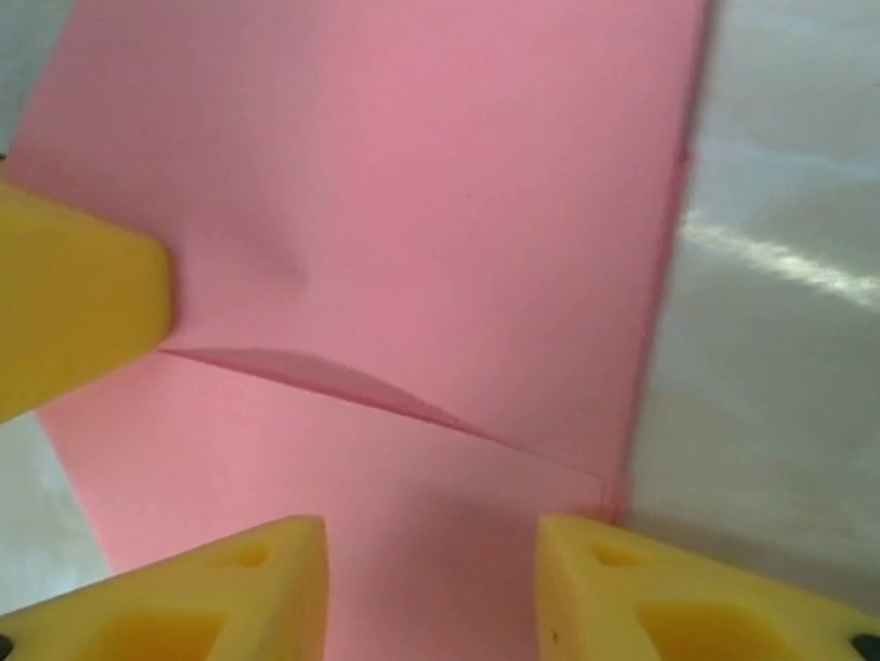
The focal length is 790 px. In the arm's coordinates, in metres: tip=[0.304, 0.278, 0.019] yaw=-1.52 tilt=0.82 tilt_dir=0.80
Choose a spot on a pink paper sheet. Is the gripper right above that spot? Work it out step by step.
Pink paper sheet: pixel (191, 453)
Where the gripper would land: (487, 535)
Offset right in the picture ≈ -0.063 m
Offset up in the picture ≈ 0.006 m
Picture right, in the arm's axes = (cos(yaw), sin(yaw)) = (cos(-1.52), sin(-1.52)) = (0.051, -0.999)
Picture up, in the arm's axes = (-sin(yaw), cos(yaw)) = (0.999, 0.051)
Move = offset right · picture right + offset up · picture up = -0.063 · (0.051, -0.999) + 0.006 · (0.999, 0.051) = (0.003, 0.063) m
Goal = tip + move = (0.304, 0.278) + (0.003, 0.063) = (0.307, 0.341) m
Distance to move = √(0.003² + 0.063²) = 0.063 m
Lined up (within 0.02 m)? 0.063 ≥ 0.02, so no
